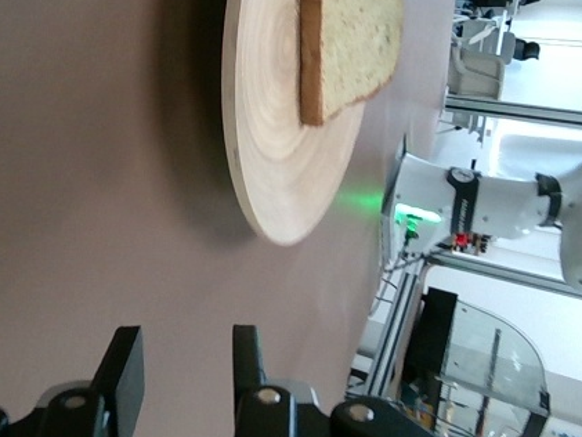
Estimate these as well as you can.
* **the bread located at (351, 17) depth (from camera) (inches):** 17.3
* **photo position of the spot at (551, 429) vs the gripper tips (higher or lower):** lower
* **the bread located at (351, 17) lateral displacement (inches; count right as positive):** +4.6
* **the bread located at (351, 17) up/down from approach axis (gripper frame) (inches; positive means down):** -5.9
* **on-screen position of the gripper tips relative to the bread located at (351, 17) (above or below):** below
